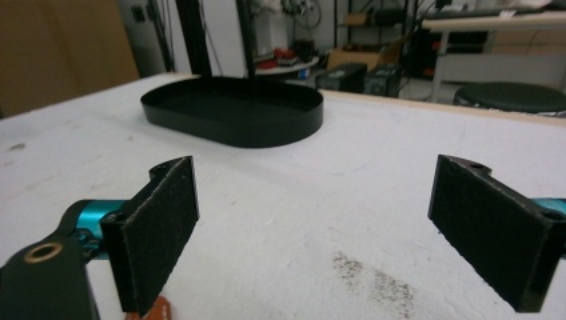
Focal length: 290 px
The camera is separated from pixel column 130, row 211 by 6.7 centimetres.
Relative to the camera, pixel column 146, row 142 sits at a depth of 37.2 centimetres.
From the viewpoint of this photo, pixel column 455, row 103 is 102.0 centimetres away.
Depth-wise, pixel column 138, row 18 exceeds pixel column 15, row 47 by 67.7 centimetres.
Seen from the camera, pixel column 469, row 75 lies at a depth of 160.8 centimetres.
Pixel column 515, row 124 has a depth from the camera of 33.2 centimetres.
